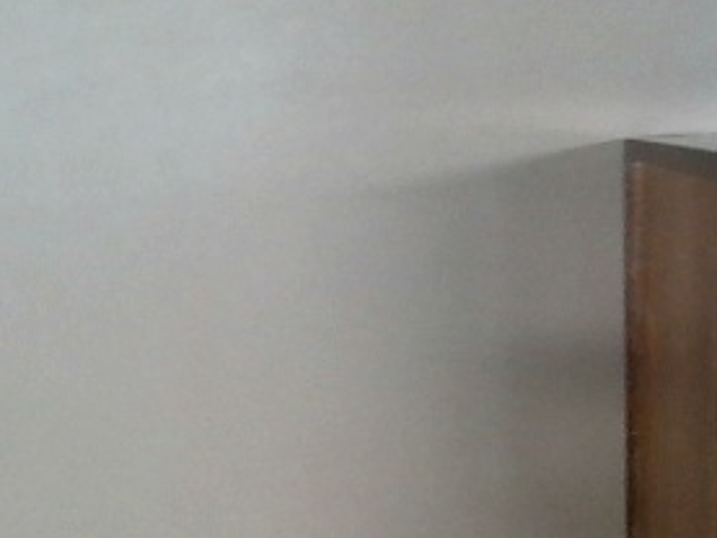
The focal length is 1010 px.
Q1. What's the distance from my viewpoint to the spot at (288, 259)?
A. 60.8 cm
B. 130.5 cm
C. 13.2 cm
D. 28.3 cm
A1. A. 60.8 cm

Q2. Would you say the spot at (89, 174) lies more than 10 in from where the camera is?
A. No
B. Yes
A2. B. Yes

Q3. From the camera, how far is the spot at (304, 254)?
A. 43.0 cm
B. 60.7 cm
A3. B. 60.7 cm

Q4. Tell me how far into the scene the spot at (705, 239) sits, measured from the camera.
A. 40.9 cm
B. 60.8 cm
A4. A. 40.9 cm

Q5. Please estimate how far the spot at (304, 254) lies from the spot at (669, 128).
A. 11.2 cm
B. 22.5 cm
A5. B. 22.5 cm

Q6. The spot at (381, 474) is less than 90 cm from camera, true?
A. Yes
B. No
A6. A. Yes

